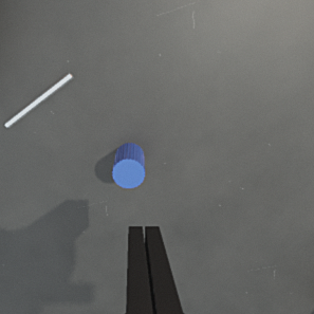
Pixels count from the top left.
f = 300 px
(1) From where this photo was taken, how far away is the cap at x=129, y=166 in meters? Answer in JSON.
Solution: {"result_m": 0.195}
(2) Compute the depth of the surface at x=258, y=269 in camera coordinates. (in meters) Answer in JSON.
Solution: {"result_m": 0.272}
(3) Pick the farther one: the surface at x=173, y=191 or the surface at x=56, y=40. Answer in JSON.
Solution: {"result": "surface at x=173, y=191"}
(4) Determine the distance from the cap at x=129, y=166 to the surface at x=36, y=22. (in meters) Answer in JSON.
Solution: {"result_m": 0.112}
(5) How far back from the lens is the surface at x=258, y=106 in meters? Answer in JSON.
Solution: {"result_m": 0.218}
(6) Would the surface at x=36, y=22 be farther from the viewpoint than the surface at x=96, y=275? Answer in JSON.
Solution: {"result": false}
